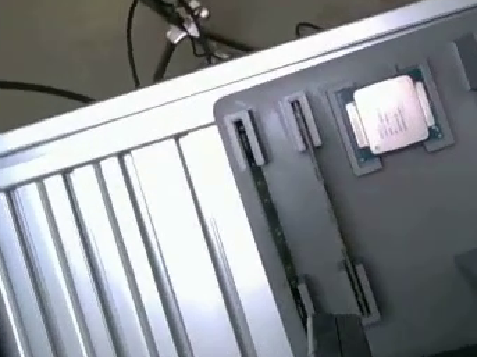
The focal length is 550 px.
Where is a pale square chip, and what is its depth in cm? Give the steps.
Position in the image: (394, 118)
Edges: (353, 126), (423, 104)
Apparent size = √((423 − 353)² + (126 − 104)²) = 73 px
Actual size ≈ 4.5 cm
Distance from the camera = focal length × actual size / apparent size = 550 × 4.5 / 73 = 33.9 cm
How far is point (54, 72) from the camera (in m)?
1.220
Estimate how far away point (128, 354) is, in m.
0.353
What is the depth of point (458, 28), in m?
0.353
